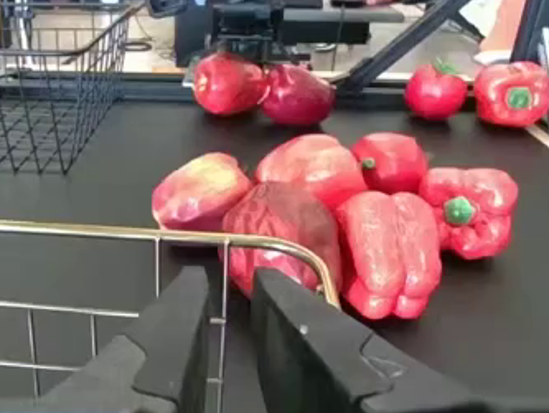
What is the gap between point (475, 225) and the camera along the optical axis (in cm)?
41.2

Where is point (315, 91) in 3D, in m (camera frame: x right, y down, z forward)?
(0.047, -0.141, 0.669)

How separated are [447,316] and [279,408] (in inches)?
11.97

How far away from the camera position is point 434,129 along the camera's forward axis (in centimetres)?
69.2

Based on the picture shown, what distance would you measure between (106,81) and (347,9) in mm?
605

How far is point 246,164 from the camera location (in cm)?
55.5

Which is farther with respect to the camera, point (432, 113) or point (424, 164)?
point (432, 113)

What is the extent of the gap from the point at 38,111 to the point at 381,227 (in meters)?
0.49

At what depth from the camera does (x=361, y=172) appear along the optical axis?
1.421 feet

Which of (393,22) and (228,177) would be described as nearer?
(228,177)

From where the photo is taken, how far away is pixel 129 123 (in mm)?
624

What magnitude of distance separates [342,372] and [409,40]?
745 millimetres

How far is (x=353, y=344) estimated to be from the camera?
0.243 ft

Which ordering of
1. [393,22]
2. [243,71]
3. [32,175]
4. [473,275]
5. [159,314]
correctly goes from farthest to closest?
1. [393,22]
2. [243,71]
3. [32,175]
4. [473,275]
5. [159,314]

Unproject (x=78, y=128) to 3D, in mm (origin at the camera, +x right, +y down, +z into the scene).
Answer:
(-218, -87, 564)

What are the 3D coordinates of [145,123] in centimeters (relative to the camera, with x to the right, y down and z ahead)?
(-15.6, -10.1, 62.7)

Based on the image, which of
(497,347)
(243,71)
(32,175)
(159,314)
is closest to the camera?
(159,314)

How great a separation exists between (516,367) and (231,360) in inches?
6.49

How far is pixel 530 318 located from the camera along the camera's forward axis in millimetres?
378

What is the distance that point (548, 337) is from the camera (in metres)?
0.36

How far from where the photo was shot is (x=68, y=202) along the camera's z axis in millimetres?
445

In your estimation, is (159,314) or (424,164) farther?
(424,164)

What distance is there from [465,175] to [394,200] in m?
0.08
